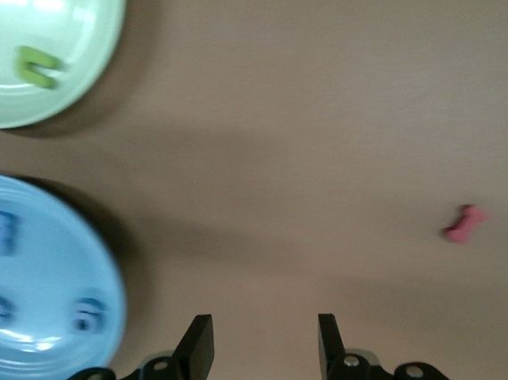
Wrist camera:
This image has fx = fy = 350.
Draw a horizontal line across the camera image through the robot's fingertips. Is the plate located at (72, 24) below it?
No.
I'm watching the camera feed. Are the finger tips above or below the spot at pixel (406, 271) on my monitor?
In the camera image, the finger tips are below the spot at pixel (406, 271).
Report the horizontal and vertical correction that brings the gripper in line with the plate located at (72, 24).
Shift 5.4 inches to the left and 6.9 inches up.
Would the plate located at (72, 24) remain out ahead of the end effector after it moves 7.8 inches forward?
No
